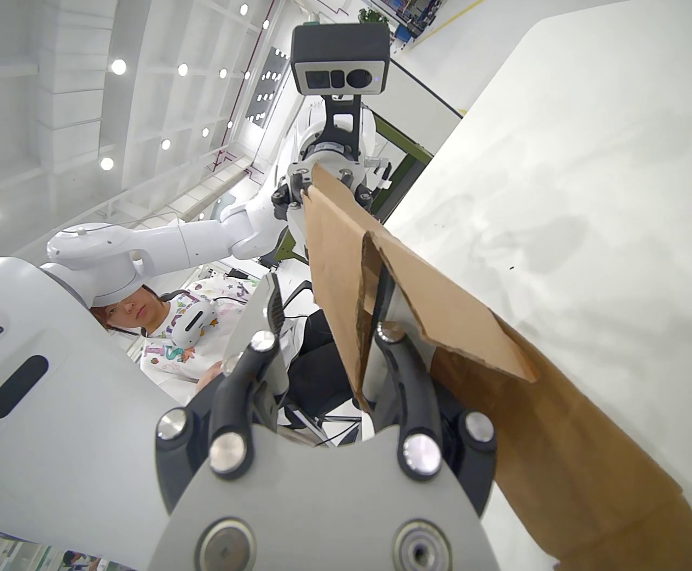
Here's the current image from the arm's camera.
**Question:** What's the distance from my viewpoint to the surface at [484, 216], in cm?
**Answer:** 33.1

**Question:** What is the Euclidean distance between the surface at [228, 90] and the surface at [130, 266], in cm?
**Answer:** 716.4

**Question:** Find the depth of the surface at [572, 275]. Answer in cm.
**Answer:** 20.5

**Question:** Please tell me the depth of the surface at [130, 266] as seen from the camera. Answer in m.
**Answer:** 0.442

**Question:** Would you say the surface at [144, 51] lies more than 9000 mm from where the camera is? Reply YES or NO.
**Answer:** NO

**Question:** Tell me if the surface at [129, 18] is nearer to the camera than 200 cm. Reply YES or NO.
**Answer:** NO

